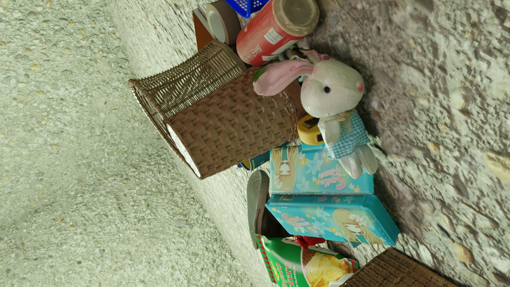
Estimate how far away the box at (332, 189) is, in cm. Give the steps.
Edges: (265, 204), (399, 231)
Physical span ≈ 23.0 cm
Span in the image = √((399 − 265)² + (231 − 204)²) = 137 px
Focal length ≈ 370 px
Depth = focal length × physical span / span in the image = 370 × 23.0 / 137 = 62.1 cm
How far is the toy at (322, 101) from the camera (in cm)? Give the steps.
Edges: (260, 67), (376, 170)
Physical span ≈ 20.2 cm
Span in the image = √((376 − 260)² + (170 − 67)²) = 155 px
Depth = focal length × physical span / span in the image = 370 × 20.2 / 155 = 48.2 cm
